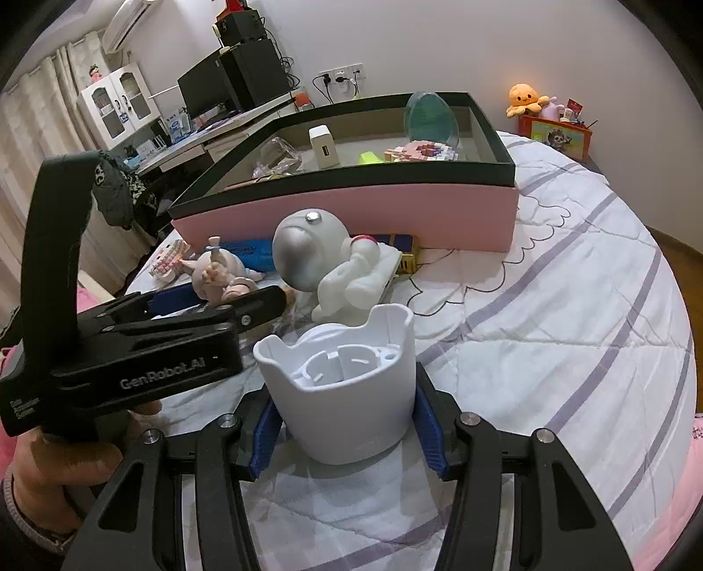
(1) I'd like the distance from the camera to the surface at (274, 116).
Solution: Its depth is about 104.1 cm.
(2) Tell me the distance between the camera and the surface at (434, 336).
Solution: About 12.6 cm from the camera.
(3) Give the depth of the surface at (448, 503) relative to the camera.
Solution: That's 7.7 cm.
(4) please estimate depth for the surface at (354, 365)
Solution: 9.5 cm from the camera.
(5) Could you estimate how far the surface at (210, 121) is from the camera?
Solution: It's about 128.5 cm away.
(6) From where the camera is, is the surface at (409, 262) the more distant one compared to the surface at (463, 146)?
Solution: no
